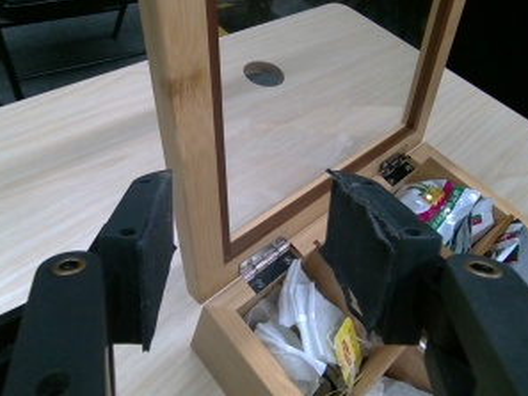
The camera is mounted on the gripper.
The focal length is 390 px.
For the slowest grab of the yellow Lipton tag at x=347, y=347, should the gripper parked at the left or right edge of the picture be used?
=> left
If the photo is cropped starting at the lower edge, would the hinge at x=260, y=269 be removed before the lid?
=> yes
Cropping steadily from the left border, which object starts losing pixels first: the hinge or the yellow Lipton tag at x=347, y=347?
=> the hinge
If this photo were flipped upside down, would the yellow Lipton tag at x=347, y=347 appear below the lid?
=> no
